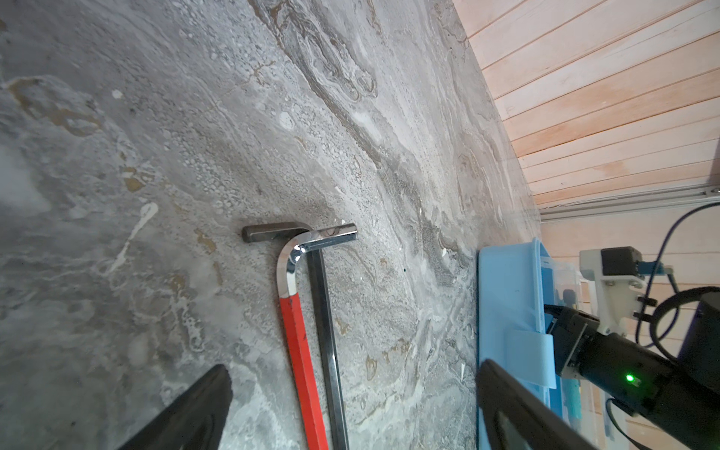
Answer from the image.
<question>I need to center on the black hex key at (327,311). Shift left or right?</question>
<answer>Should be left.</answer>
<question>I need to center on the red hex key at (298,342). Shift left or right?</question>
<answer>Should be left.</answer>
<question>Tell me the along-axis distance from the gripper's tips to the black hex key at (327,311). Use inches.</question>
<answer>2.2 inches in the pointing direction.</answer>
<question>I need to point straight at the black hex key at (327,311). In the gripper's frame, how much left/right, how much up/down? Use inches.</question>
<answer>Move 0.6 inches left and 0.9 inches down.</answer>
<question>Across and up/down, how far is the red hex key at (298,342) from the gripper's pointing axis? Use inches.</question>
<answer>Shift 1.1 inches left and 0.9 inches down.</answer>
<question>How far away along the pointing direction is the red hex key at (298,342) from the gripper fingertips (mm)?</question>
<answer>35 millimeters more.</answer>
